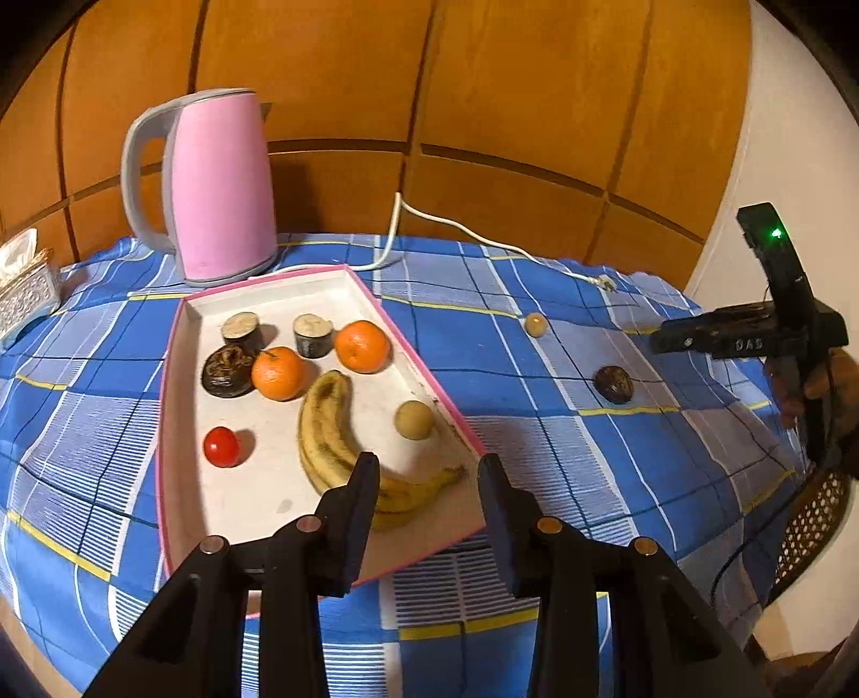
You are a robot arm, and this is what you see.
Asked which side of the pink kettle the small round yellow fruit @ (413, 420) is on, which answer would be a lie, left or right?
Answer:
Left
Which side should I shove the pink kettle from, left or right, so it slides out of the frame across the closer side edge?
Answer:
Right
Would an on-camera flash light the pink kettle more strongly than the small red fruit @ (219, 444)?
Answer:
No
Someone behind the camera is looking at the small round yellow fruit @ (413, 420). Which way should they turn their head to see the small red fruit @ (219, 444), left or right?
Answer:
Left
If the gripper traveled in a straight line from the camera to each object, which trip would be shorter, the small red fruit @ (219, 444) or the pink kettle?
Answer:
The small red fruit
